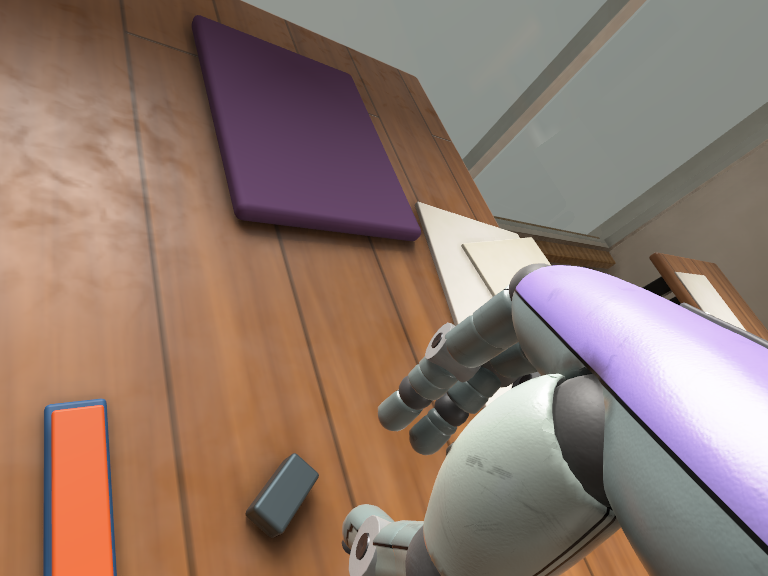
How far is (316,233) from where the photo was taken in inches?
19.40

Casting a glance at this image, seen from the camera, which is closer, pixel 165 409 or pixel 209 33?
pixel 165 409

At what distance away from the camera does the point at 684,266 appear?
1370 mm

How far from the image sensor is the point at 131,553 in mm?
258

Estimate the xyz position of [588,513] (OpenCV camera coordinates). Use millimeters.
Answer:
(33, 36, 73)

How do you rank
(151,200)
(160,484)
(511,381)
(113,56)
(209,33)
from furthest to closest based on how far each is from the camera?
1. (209,33)
2. (113,56)
3. (151,200)
4. (160,484)
5. (511,381)

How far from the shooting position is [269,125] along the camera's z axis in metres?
0.52

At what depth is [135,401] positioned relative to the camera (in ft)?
0.99

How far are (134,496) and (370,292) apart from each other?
0.28 m

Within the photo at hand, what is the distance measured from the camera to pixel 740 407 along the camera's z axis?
5.6 cm

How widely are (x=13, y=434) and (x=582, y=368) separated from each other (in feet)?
1.02

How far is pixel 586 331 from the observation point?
0.281 feet

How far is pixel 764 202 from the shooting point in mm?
2070

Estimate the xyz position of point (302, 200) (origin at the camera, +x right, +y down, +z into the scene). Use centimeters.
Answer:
(-8.6, -9.2, 47.6)

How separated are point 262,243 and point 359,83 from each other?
1.442 ft

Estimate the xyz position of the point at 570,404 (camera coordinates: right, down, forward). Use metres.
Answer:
(0.032, 0.020, 0.077)

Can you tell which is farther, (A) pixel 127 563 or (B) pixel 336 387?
(B) pixel 336 387

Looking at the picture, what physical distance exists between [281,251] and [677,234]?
250.6 centimetres

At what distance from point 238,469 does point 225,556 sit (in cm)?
5.3

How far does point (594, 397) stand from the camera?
0.247 ft

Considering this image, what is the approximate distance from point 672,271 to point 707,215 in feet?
4.24

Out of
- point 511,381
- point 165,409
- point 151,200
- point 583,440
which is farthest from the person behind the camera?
point 151,200

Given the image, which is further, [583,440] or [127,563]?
[127,563]
